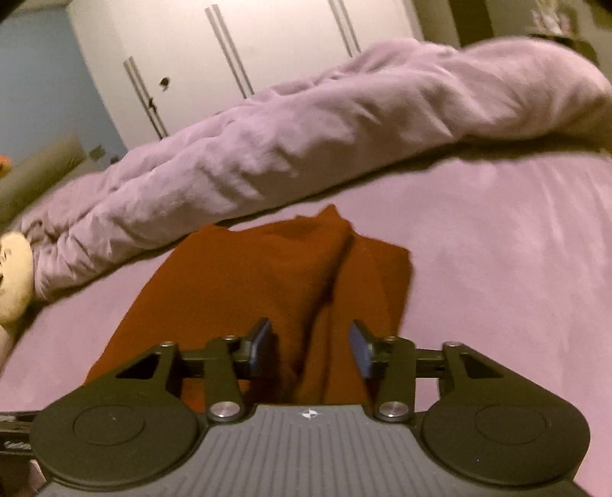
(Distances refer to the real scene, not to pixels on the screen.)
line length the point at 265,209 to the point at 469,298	12 inches
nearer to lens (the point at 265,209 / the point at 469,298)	The point at 469,298
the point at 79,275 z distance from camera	19 inches
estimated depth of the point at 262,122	15 inches
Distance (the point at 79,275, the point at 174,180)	14 inches
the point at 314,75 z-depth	31 inches
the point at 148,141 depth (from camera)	78 inches
